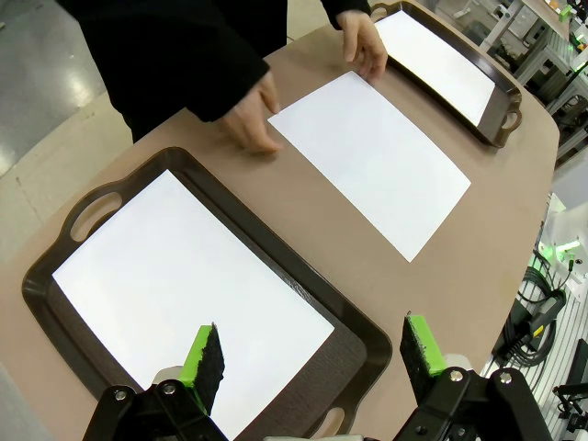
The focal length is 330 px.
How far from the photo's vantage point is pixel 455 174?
52.2 centimetres

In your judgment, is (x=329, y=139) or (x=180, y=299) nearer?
(x=180, y=299)

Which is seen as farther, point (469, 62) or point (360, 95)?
point (469, 62)

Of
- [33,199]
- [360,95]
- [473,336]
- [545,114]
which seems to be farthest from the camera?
[33,199]

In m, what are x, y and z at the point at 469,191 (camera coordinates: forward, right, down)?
(0.516, 0.304, -0.057)

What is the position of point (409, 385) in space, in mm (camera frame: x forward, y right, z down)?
(381, 151, 210)

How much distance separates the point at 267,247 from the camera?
15.80 inches

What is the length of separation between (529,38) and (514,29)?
20.3 centimetres

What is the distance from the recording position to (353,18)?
46.7 centimetres

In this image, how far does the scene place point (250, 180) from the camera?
44.1 centimetres

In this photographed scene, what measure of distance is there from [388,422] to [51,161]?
65.75 inches

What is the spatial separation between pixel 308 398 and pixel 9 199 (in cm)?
163.2

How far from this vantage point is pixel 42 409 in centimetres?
27.8

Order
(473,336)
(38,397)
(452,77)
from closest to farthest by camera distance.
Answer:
(38,397)
(473,336)
(452,77)

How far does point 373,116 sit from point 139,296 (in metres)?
0.448

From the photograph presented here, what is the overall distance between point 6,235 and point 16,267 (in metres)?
1.226

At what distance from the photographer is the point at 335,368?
0.369 meters

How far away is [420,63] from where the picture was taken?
0.610 m

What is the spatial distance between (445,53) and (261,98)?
1.643 feet

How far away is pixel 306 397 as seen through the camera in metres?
0.350

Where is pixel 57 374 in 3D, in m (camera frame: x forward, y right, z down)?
(0.301, -0.287, 0.182)

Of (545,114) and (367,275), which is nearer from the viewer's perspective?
(367,275)

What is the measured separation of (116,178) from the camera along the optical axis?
0.404m
